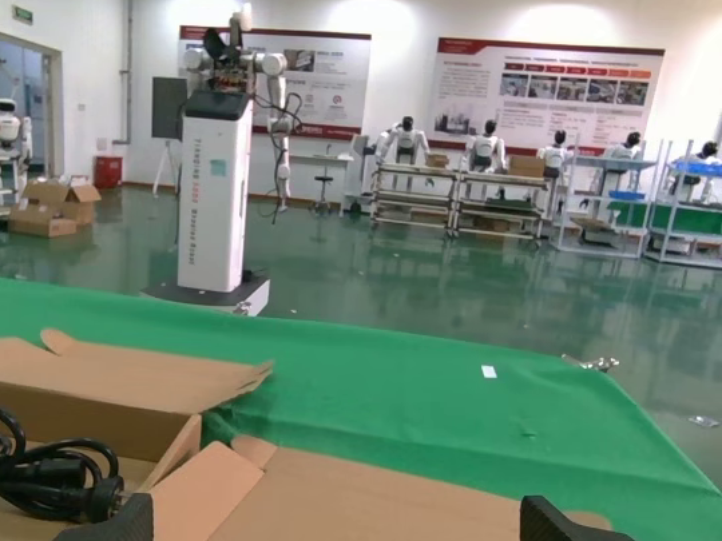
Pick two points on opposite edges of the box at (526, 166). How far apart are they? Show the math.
Actual size ≈ 34.5 cm
Endpoints: (510, 165), (543, 168)
Size in pixels = √((543 − 510)² + (168 − 165)²) = 33 px
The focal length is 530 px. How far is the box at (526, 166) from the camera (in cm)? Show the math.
Depth = focal length × actual size ÷ size in pixels = 530 × 34.5 ÷ 33 = 554.1 cm
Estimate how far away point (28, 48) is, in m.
5.596
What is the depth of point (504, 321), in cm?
338.0
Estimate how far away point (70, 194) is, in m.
5.005
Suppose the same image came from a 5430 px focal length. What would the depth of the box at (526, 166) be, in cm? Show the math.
Depth = focal length × actual size ÷ size in pixels = 5430 × 34.5 ÷ 33 = 5676.8 cm
